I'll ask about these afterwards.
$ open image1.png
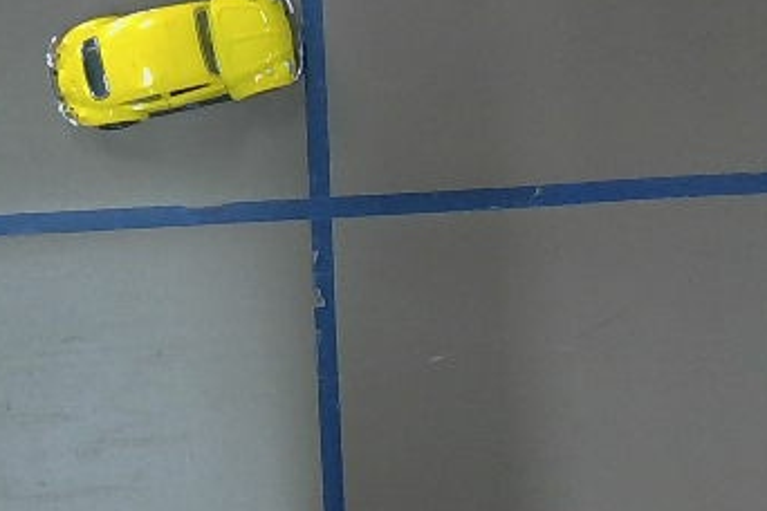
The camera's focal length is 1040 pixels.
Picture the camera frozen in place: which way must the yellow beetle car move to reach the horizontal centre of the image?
Right
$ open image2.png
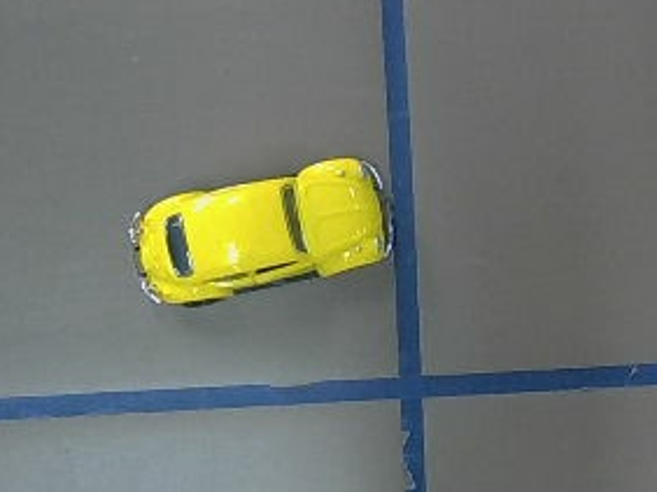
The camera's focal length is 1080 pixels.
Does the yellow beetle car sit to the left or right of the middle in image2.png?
Left
